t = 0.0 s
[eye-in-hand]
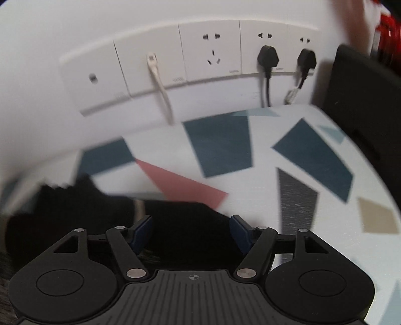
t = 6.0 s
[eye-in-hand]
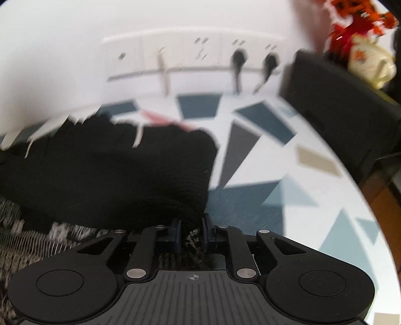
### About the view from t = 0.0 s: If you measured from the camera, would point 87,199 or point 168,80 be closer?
point 87,199

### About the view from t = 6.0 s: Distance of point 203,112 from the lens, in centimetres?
34.8 cm

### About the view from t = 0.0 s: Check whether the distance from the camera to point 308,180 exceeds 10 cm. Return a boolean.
true

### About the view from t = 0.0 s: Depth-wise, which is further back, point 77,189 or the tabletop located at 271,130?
the tabletop located at 271,130

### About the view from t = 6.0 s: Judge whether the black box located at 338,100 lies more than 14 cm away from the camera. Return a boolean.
true

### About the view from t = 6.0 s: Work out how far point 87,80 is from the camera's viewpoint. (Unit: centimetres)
34.7 cm

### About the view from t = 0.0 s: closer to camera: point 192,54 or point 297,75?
point 192,54

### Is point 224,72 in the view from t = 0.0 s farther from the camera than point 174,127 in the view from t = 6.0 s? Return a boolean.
false

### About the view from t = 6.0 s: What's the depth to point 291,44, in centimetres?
33.6 cm

